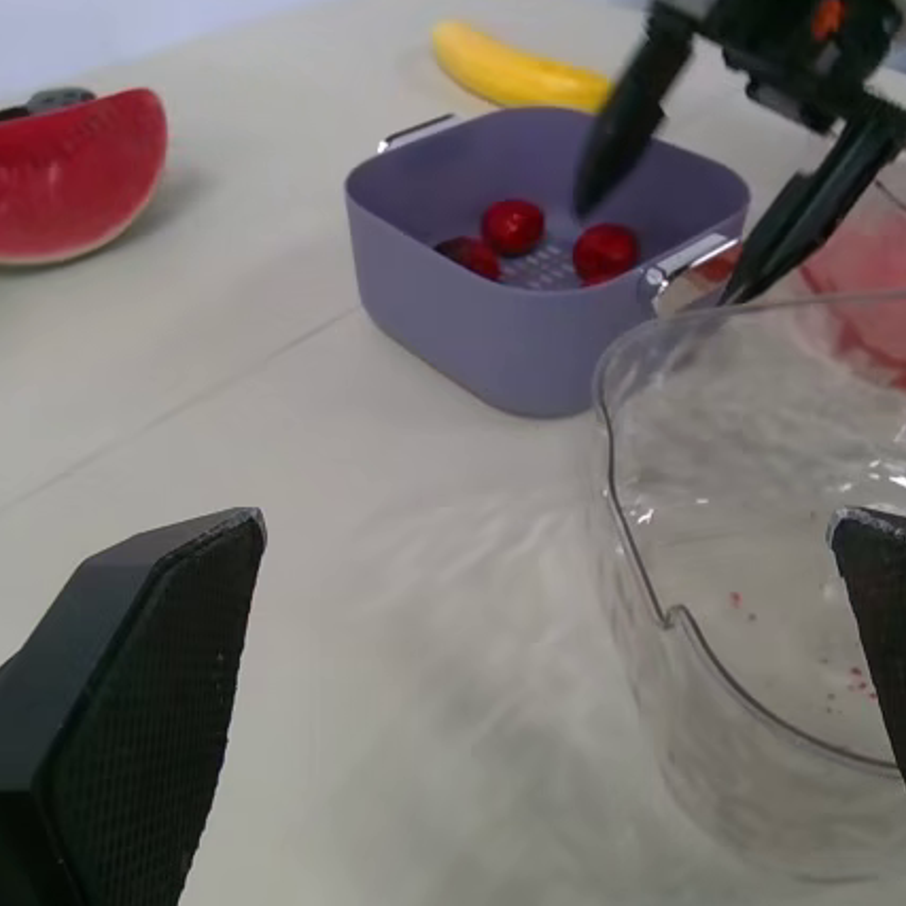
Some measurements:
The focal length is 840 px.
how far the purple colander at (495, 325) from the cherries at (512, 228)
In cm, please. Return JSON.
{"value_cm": 12.1}
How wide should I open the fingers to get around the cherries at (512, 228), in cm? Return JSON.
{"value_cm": 3.2}
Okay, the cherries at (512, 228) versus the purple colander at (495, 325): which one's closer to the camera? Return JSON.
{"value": "purple colander"}
